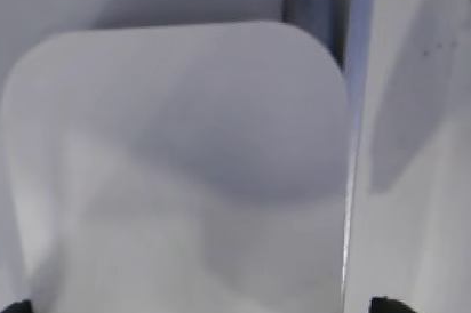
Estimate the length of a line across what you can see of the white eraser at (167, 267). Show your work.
Actual size ≈ 6.3 cm
Endpoints: (28, 267), (341, 267)
Size in pixels = 341 - 28 = 313 px
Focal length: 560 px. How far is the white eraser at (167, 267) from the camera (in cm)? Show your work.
Distance from the camera = focal length * actual size / size in pixels = 560 * 6.3 / 313 = 11.3 cm
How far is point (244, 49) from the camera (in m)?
0.102
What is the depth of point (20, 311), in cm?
11.3
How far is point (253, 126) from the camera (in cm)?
10.5
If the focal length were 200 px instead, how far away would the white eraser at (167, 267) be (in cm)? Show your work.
Distance from the camera = focal length * actual size / size in pixels = 200 * 6.3 / 313 = 4.0 cm
